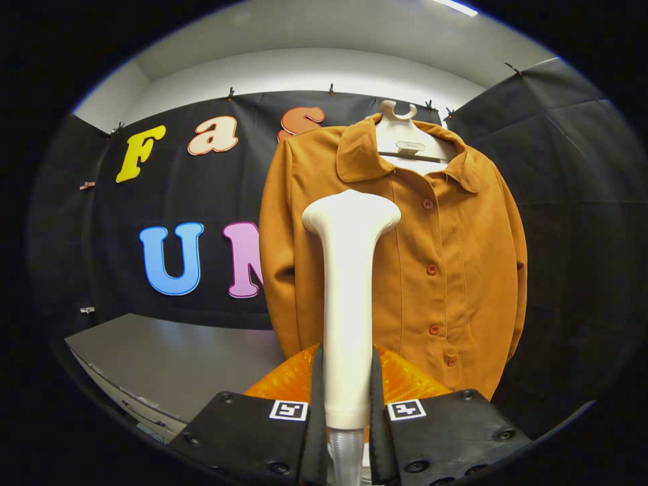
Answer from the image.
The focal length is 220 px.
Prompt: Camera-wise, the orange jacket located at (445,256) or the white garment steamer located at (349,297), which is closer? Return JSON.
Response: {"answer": "white garment steamer"}

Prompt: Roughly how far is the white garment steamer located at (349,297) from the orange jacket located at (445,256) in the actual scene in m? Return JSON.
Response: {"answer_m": 0.202}

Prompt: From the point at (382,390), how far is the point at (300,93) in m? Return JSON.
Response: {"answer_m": 1.206}

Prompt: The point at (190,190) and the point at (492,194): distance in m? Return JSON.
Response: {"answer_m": 0.951}

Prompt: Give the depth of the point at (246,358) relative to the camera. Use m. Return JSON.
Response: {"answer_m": 0.281}

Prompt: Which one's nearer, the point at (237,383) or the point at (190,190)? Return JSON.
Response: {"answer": "point at (237,383)"}

